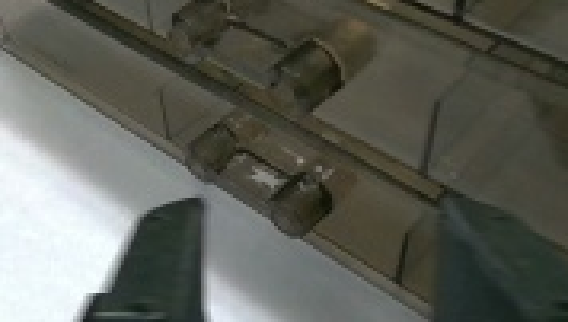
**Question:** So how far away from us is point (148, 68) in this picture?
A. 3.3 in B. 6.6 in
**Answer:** B

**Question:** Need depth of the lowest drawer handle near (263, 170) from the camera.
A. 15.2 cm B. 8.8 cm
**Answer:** A

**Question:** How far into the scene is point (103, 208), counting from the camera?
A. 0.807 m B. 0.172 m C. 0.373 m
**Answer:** B

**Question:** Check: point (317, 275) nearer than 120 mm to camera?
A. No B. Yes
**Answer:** A

